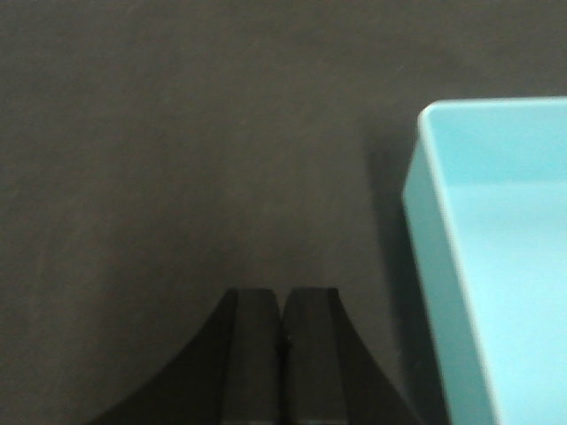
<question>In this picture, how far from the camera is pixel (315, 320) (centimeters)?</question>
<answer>The camera is 9cm from pixel (315, 320).</answer>
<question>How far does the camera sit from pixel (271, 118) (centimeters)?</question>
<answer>It's 41cm away.</answer>
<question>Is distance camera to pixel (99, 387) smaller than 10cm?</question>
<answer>No.</answer>
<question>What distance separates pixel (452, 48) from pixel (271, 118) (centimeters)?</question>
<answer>~21cm</answer>
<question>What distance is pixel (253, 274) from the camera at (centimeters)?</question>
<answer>Depth: 34cm.</answer>
